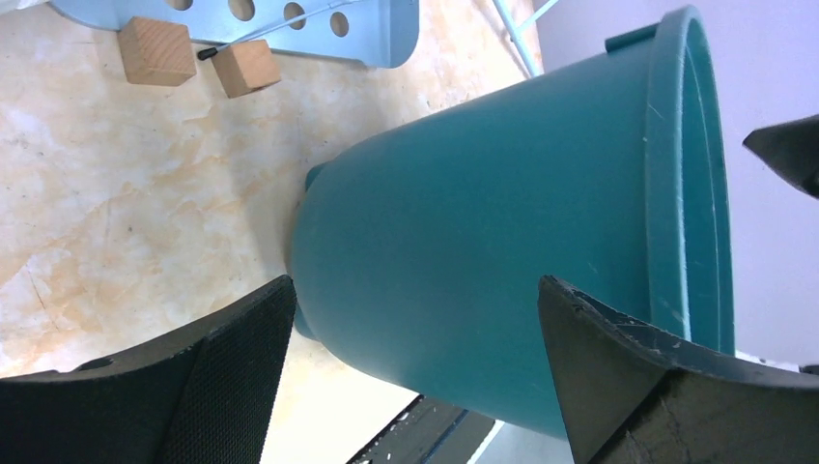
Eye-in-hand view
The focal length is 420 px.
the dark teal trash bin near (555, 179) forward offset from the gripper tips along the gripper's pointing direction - 45 mm
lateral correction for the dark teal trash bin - right
